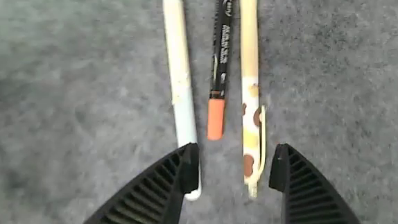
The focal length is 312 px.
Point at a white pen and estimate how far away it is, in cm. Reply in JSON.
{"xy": [179, 75], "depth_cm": 21.1}
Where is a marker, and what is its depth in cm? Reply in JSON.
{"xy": [222, 40], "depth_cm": 21.4}
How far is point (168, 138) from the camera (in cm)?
21.7
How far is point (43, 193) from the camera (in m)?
0.216
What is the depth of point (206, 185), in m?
0.215
